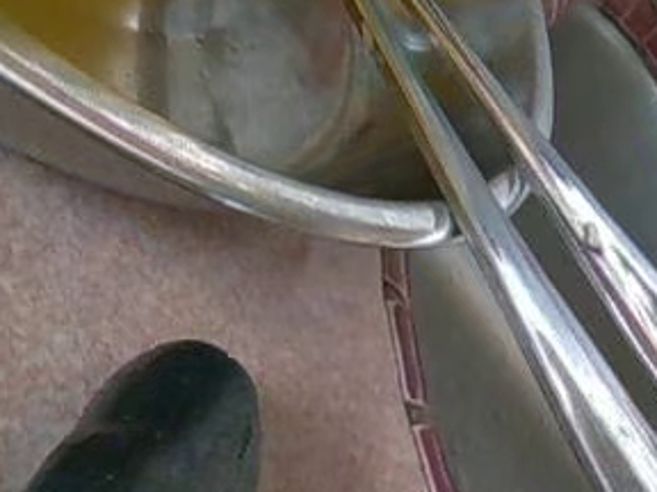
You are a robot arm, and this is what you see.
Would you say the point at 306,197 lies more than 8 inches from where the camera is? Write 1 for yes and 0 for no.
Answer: 0
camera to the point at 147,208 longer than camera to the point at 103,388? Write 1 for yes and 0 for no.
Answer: 1
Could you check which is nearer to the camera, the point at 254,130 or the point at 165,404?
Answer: The point at 165,404 is the nearer one.
